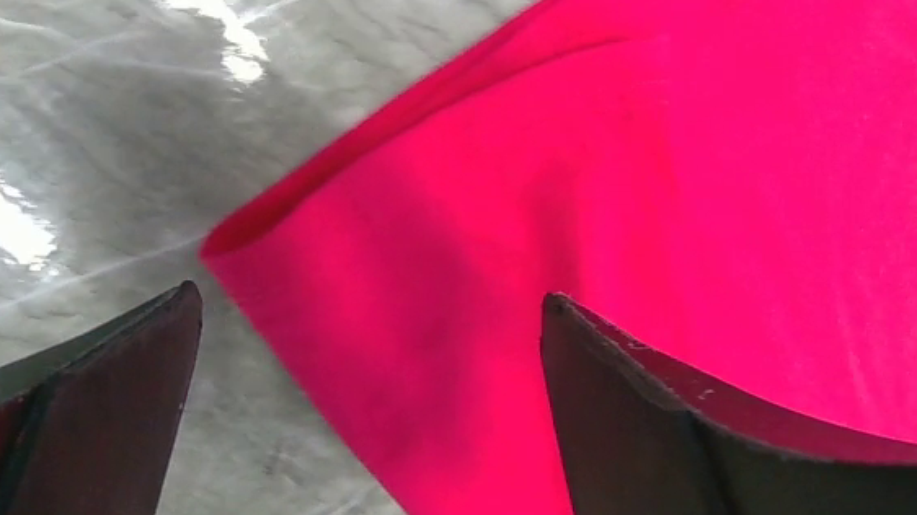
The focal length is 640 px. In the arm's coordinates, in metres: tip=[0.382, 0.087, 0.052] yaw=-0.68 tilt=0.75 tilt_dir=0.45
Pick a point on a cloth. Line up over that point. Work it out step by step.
Cloth: pixel (677, 147)
Where the gripper would land: (326, 263)
Error right in the image ≈ 0.121 m
Error up in the image ≈ 0.031 m
Image right, in the arm's axes = (cos(yaw), sin(yaw)) = (cos(-0.68), sin(-0.68)) = (0.778, -0.629)
Image up, in the arm's axes = (-sin(yaw), cos(yaw)) = (0.629, 0.778)
Move = error right × image right + error up × image up = 0.121 × (0.778, -0.629) + 0.031 × (0.629, 0.778) = (0.114, -0.052) m
Target = tip + move = (0.382, 0.087) + (0.114, -0.052) = (0.496, 0.035) m
Length of the move = √(0.114² + (-0.052)²) = 0.125 m
Already lined up (within 0.02 m)? 0.125 ≥ 0.02, so no
